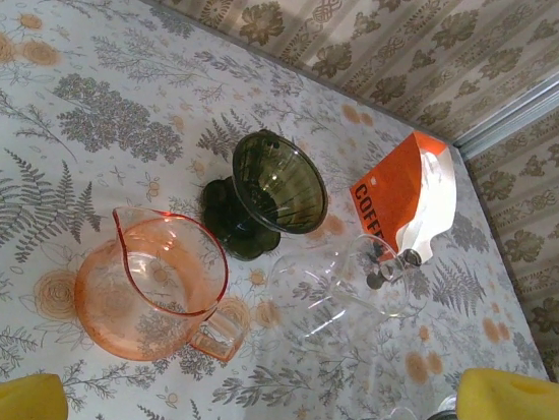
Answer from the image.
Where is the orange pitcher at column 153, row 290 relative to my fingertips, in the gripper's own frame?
Left 3.5 in, down 4.4 in and forward 8.6 in.

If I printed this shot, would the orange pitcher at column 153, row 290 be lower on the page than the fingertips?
Nope.

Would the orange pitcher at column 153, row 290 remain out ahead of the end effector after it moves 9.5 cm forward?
Yep.

